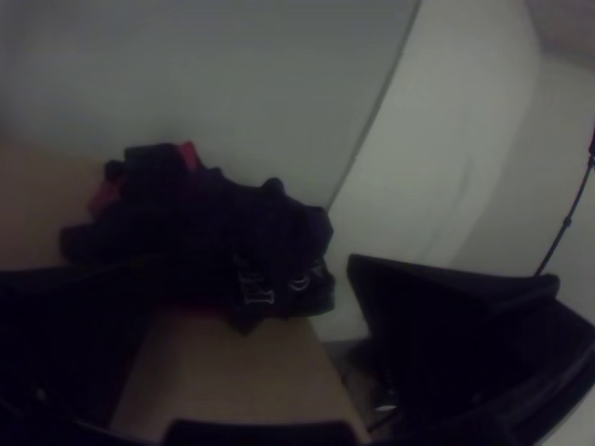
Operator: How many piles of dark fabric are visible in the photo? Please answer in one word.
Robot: One
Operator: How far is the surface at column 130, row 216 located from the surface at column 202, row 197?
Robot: 8.0 centimeters
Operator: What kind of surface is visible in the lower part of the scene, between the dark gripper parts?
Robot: It is a plain tan or light brown surface.
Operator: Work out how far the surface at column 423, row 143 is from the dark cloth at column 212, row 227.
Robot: 83.1 centimeters
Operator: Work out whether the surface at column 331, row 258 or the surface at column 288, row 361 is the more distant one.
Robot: the surface at column 331, row 258
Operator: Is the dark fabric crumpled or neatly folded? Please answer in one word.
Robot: Crumpled
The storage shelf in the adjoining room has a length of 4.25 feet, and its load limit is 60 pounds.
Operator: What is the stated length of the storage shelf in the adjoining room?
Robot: 4.25 feet
